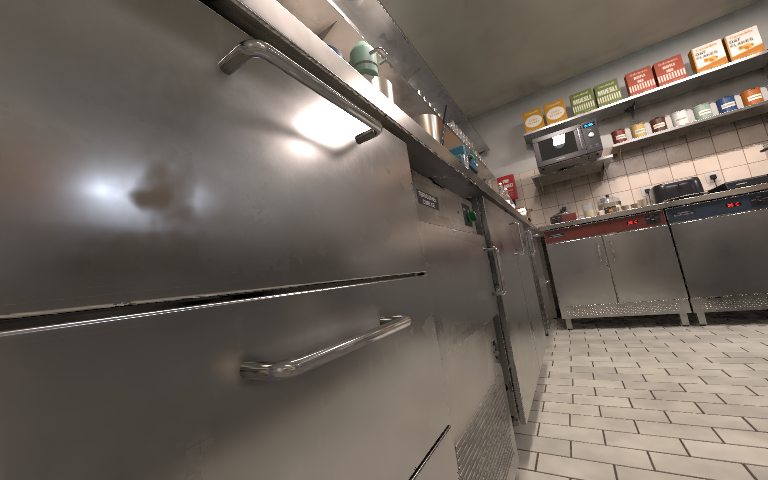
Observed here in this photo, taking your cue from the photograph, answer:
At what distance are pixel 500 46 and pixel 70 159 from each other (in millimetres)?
3104

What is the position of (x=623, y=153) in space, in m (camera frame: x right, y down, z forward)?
(2.303, -0.832, 2.861)

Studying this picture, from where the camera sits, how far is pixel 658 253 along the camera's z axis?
7.188 ft

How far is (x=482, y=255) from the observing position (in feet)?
2.984

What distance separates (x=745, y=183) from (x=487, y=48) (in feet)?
6.799

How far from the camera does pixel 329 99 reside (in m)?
0.295

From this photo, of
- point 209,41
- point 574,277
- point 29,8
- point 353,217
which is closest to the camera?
point 29,8

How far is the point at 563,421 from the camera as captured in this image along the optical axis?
1130 millimetres

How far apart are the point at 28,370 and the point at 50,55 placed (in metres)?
0.157

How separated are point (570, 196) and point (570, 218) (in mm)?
625

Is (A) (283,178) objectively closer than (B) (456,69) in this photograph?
Yes

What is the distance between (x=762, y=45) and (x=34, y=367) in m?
4.075

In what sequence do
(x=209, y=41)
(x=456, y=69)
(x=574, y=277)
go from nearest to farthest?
(x=209, y=41) → (x=574, y=277) → (x=456, y=69)

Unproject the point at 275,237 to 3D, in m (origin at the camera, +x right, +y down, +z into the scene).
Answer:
(-0.093, -0.002, 0.254)

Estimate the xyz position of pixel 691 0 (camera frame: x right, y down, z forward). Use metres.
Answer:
(2.417, -1.883, 2.338)

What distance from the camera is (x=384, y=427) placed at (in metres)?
0.328

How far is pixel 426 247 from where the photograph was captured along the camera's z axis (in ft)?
1.836

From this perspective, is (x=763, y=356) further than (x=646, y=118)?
No

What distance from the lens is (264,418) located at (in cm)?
21.5

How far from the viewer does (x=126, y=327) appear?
0.525 feet

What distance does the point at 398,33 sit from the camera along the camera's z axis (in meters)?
1.651

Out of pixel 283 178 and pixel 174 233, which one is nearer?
pixel 174 233

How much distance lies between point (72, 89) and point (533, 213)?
141.00 inches
